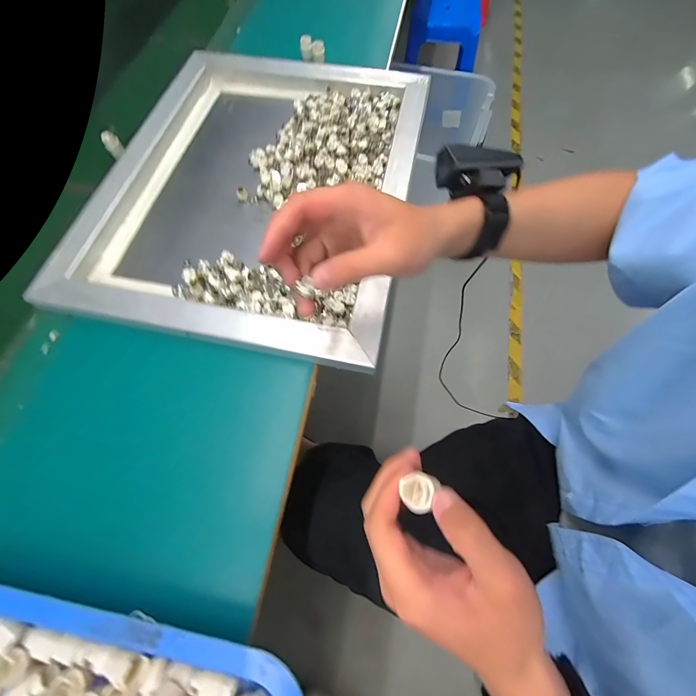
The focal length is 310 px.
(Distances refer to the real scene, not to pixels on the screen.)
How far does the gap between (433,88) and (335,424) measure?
1321 mm

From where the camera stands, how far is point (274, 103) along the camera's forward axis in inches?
21.31

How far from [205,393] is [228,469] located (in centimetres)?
10.5

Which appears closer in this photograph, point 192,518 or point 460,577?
point 460,577

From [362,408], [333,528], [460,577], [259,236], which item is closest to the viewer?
[460,577]

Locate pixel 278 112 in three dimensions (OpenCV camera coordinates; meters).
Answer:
(-0.119, -0.402, 0.533)

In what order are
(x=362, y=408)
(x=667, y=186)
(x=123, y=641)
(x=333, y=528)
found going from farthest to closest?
(x=362, y=408)
(x=333, y=528)
(x=667, y=186)
(x=123, y=641)

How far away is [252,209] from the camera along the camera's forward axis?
44.6 cm

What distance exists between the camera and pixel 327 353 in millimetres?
333

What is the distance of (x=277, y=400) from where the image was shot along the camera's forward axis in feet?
1.49

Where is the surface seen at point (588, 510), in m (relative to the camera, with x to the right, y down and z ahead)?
(0.230, 0.156, 0.300)

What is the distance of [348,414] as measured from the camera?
3.609 ft

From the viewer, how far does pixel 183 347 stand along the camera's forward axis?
42.4cm

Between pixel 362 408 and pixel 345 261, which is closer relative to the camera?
pixel 345 261

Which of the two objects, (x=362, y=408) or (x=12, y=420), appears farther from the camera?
(x=362, y=408)

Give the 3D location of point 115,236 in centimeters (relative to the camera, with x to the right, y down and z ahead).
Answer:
(-31.2, -15.1, 42.0)

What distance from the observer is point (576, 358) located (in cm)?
101.3

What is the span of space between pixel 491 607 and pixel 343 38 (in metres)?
1.80

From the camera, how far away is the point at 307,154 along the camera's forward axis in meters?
0.45

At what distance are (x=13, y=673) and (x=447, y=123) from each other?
1.70 m

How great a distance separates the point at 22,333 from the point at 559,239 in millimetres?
619

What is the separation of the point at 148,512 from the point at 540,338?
3.726 ft

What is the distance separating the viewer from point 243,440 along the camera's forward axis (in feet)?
1.38
